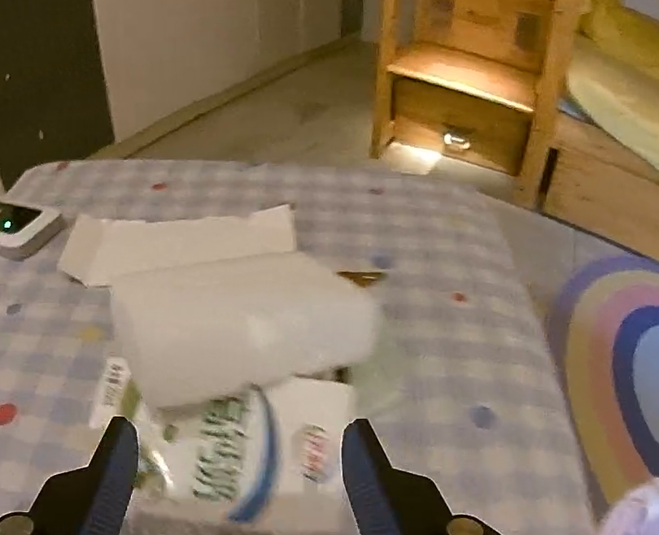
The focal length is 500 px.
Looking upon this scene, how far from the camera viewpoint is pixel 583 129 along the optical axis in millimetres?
1121

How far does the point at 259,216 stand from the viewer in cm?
38.1

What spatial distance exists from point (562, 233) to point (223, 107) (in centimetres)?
121.0

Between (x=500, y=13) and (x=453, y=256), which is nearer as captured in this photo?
(x=453, y=256)

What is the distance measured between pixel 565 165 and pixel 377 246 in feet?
3.41

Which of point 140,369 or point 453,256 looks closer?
point 140,369

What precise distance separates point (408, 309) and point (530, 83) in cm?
129.3

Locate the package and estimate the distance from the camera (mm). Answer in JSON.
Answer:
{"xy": [249, 471], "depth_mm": 181}

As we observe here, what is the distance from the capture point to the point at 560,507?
21.8 cm

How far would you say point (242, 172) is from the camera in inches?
17.61

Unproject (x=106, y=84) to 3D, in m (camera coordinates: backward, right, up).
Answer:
(-1.201, -0.582, 0.513)

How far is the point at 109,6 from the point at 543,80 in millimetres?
1112

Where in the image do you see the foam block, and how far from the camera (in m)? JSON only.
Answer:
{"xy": [241, 325], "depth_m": 0.191}

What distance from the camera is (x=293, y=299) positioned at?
0.649ft

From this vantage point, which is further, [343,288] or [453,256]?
[453,256]

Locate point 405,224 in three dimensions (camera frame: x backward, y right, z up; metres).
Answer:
(-0.399, 0.061, 0.034)

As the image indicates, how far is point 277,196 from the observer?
0.42m

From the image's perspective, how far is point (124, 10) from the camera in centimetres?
115.3

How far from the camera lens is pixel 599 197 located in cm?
118.5
